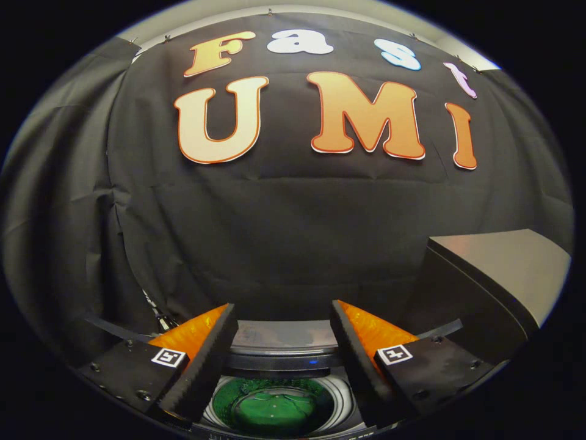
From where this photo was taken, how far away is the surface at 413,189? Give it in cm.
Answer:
55.5 cm
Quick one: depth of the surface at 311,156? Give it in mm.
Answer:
548 mm
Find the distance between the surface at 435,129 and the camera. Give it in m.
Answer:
0.505 m
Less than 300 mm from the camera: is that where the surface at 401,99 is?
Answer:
no
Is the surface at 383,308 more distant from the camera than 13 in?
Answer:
yes
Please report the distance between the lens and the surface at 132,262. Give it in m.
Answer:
0.556 m
